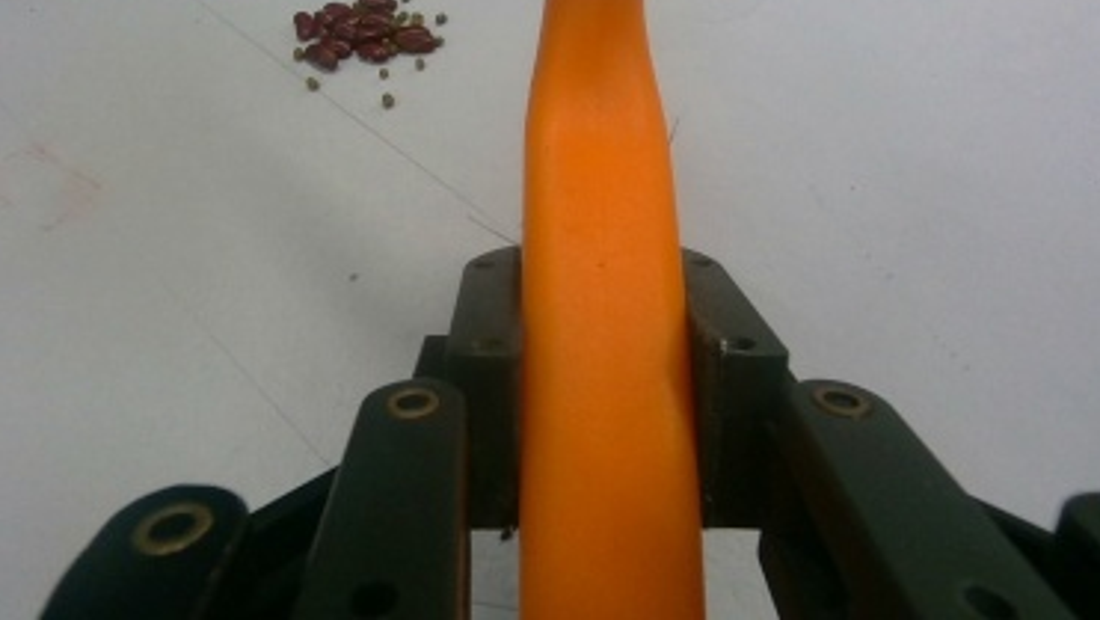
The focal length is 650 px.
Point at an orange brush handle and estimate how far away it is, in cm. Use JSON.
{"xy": [612, 511], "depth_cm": 7.4}
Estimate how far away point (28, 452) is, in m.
0.186
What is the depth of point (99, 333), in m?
0.206
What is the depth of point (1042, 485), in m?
0.178
